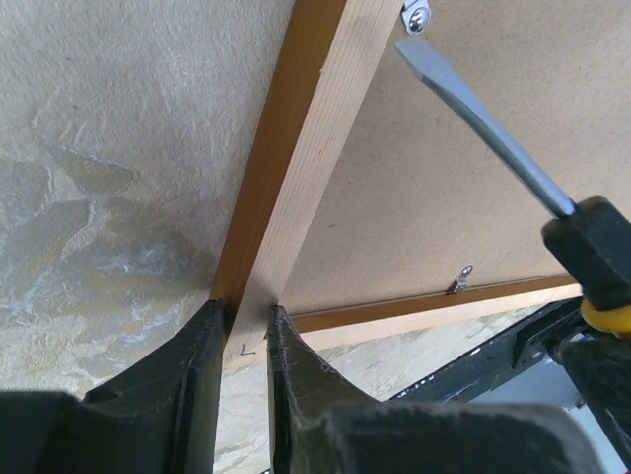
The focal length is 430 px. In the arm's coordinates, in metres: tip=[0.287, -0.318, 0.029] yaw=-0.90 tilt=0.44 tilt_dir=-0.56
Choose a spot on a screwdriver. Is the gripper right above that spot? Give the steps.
Screwdriver: at (623, 271)
Where the gripper would land: (246, 310)
Error right in the image ≈ 0.039 m
Error up in the image ≈ 0.067 m
Image right, in the arm's axes = (cos(yaw), sin(yaw)) = (cos(-0.90), sin(-0.90)) = (0.622, -0.783)
Image up, in the arm's axes = (-sin(yaw), cos(yaw)) = (0.783, 0.622)
Move = error right × image right + error up × image up = 0.039 × (0.622, -0.783) + 0.067 × (0.783, 0.622) = (0.077, 0.011) m
Goal = tip + move = (0.287, -0.318) + (0.077, 0.011) = (0.364, -0.307) m
Distance to move = √(0.077² + 0.011²) = 0.078 m
Lined up (within 0.02 m)? 0.078 ≥ 0.02, so no
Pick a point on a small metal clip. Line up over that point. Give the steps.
Small metal clip: at (460, 281)
Where the gripper would land: (246, 310)
Error right in the image ≈ 0.117 m
Error up in the image ≈ -0.037 m (measured in the arm's xy plane; from this camera angle, the point appears above the landing spot)
Image right, in the arm's axes = (cos(yaw), sin(yaw)) = (cos(-0.90), sin(-0.90)) = (0.622, -0.783)
Image up, in the arm's axes = (-sin(yaw), cos(yaw)) = (0.783, 0.622)
Move = error right × image right + error up × image up = 0.117 × (0.622, -0.783) + (-0.037) × (0.783, 0.622) = (0.044, -0.115) m
Goal = tip + move = (0.287, -0.318) + (0.044, -0.115) = (0.331, -0.433) m
Distance to move = √(0.044² + (-0.115)²) = 0.123 m
Already lined up (within 0.02 m)? 0.123 ≥ 0.02, so no
